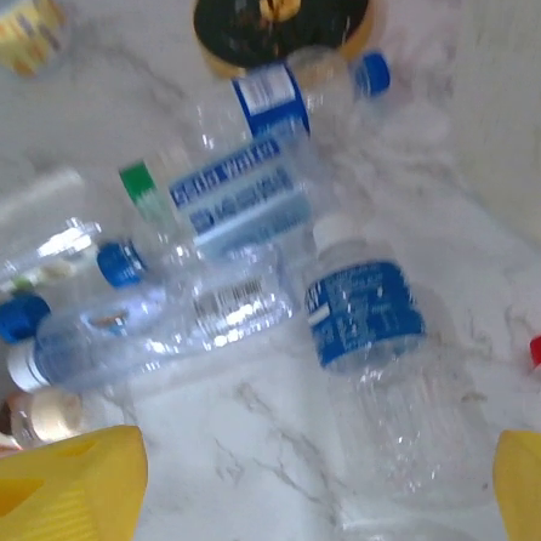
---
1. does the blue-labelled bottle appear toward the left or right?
right
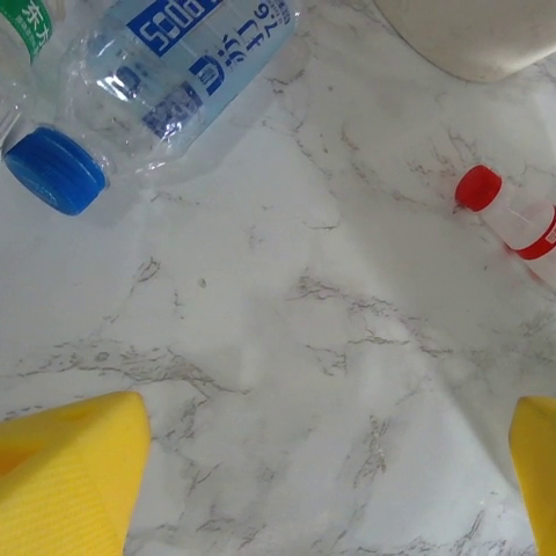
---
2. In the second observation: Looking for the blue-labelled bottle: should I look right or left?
left
